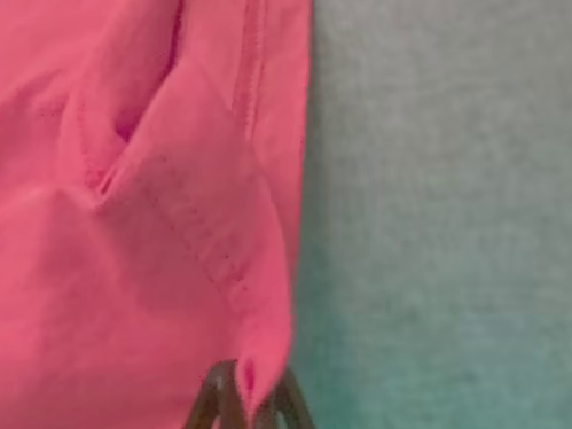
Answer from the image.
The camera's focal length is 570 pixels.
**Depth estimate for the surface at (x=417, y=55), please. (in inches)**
Maybe 6.1 in.

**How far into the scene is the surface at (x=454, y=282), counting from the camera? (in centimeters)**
Looks like 12.5 cm.

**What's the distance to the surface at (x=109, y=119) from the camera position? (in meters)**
Looks like 0.150 m.

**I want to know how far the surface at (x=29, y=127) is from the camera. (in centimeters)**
Approximately 16.2 cm.

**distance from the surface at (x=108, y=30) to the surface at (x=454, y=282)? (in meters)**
~0.114 m

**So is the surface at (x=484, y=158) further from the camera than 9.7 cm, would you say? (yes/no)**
yes

